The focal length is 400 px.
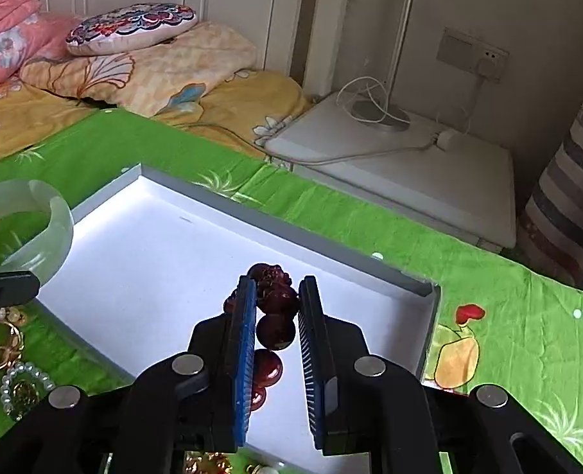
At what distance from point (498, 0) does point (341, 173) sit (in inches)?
23.51

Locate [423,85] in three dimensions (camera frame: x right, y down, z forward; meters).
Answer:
(0.350, -0.388, 0.940)

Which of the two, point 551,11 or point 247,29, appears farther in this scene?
point 247,29

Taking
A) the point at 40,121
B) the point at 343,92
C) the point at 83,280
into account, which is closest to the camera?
the point at 83,280

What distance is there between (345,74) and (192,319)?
91.7 centimetres

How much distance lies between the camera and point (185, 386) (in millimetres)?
76

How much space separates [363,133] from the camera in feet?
2.786

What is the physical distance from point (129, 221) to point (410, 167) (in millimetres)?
596

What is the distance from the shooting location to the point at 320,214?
0.386 metres

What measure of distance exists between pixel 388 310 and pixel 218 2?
1.073m

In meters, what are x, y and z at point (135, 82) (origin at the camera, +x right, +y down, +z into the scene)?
(-0.347, -0.337, 0.782)

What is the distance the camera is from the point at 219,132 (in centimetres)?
81.1

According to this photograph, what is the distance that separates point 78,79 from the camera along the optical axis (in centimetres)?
82.5

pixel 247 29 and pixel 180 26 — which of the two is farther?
pixel 247 29

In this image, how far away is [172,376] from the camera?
0.254 ft

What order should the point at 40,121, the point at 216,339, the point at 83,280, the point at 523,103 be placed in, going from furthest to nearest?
the point at 523,103 > the point at 40,121 > the point at 83,280 > the point at 216,339

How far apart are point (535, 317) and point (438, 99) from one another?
778 millimetres

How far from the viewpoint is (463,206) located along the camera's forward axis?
70.2 centimetres

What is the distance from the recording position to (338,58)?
0.993 meters

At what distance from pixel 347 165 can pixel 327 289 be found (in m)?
0.470

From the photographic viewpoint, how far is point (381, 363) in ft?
0.279

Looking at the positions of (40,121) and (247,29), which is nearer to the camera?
(40,121)

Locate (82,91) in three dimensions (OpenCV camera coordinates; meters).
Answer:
(-0.503, -0.340, 0.811)
